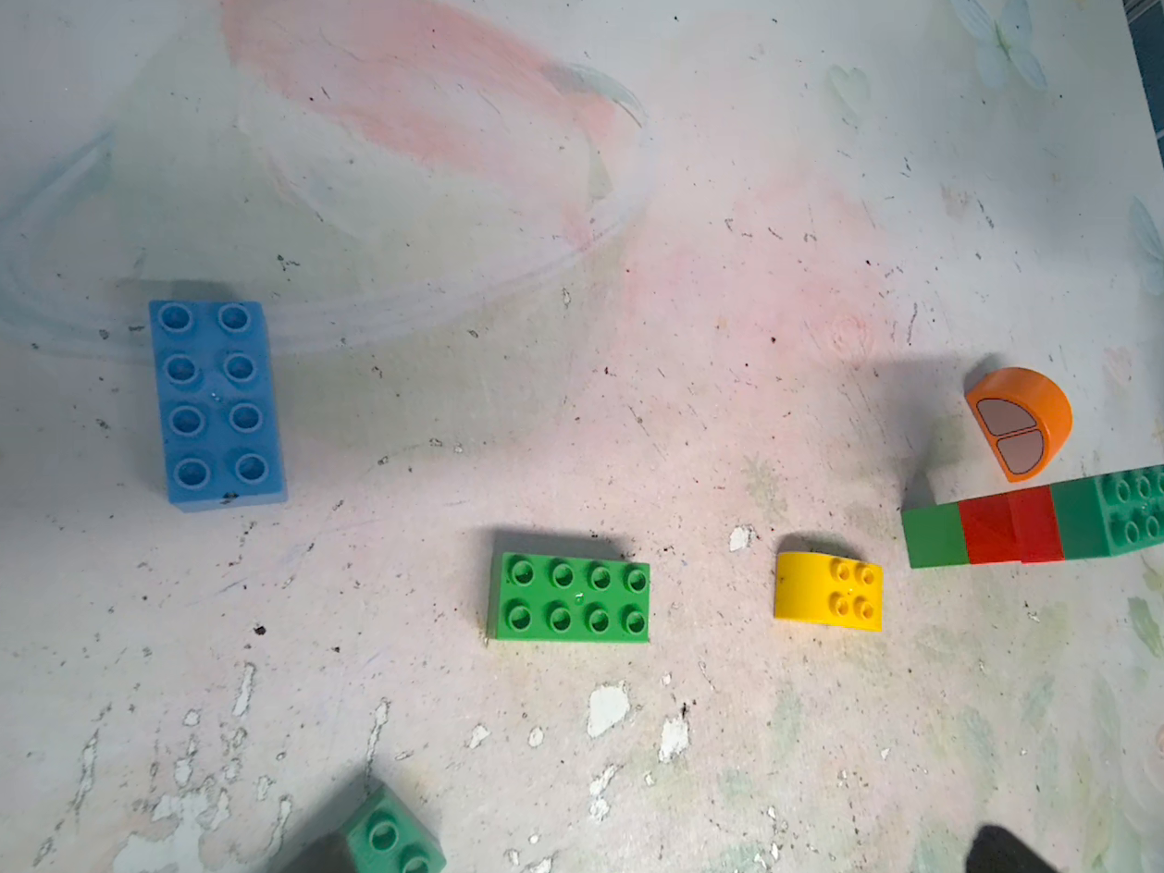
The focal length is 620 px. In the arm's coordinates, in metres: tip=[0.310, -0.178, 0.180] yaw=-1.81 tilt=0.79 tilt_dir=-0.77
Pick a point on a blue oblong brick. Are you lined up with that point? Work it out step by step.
Blue oblong brick: at (218, 401)
Going straight down, the gripper lands at: (462, 705)
Error right in the image: about -0.086 m
Error up in the image: about 0.096 m
Image right, in the arm's axes = (cos(yaw), sin(yaw)) = (cos(-1.81), sin(-1.81)) = (-0.237, -0.972)
Image up, in the arm's axes = (-sin(yaw), cos(yaw)) = (0.972, -0.237)
Move = error right * image right + error up * image up = -0.086 * (-0.237, -0.972) + 0.096 * (0.972, -0.237) = (0.114, 0.061) m
New position = tip + move = (0.310, -0.178) + (0.114, 0.061) = (0.424, -0.117) m
Length of the move = sqrt(0.114^2 + 0.061^2) = 0.129 m
Lined up (within 0.02 m)? 0.129 >= 0.02, so no
